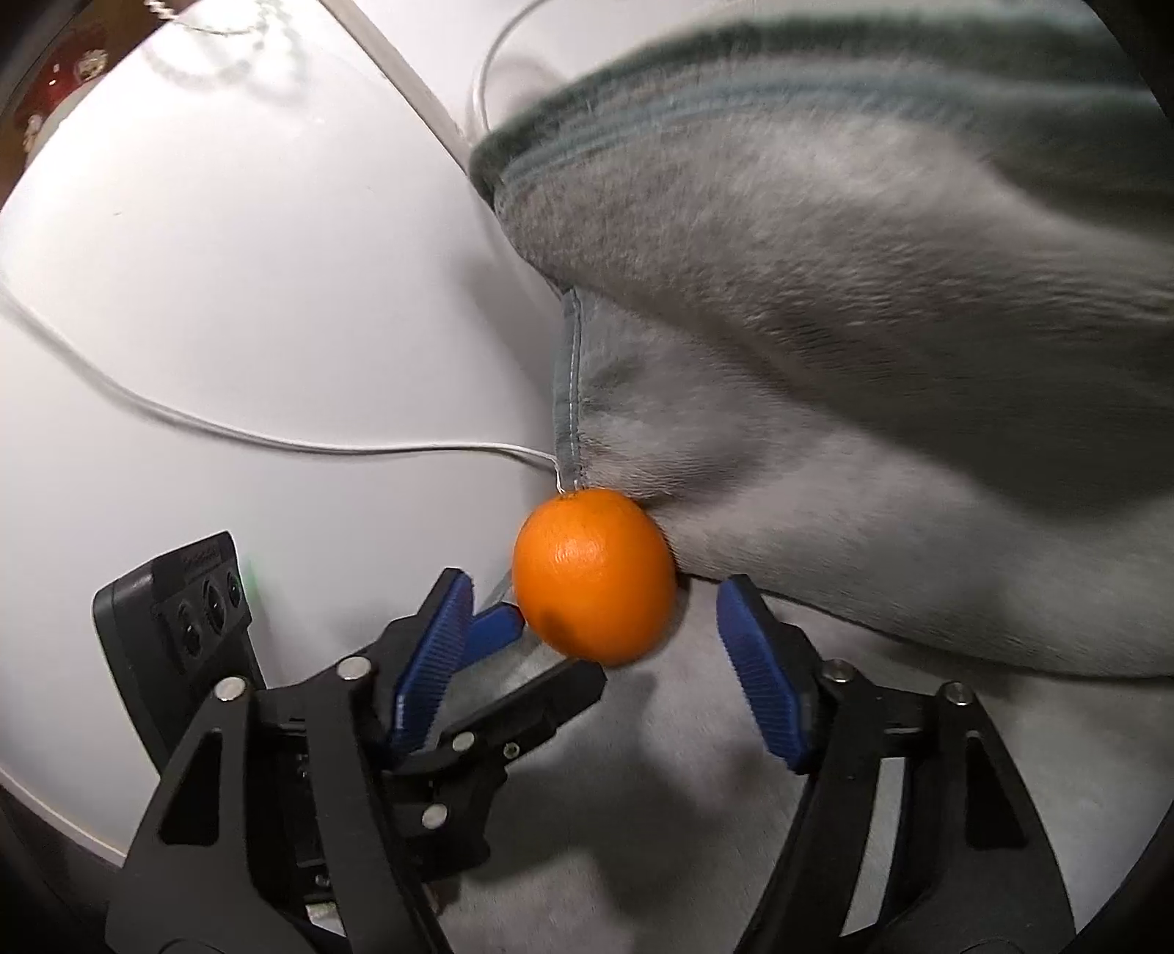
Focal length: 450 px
the grey blanket roll is the destination; in depth from the camera, the large orange fruit at [593, 561] goes closer
Sliding the large orange fruit at [593, 561] over to the grey blanket roll would move it in the image in this vertical direction: up.
For it to be horizontally centred in the picture, the grey blanket roll would have to travel to the left.
The side of the image the large orange fruit at [593, 561] must move toward to reach the grey blanket roll is the right.
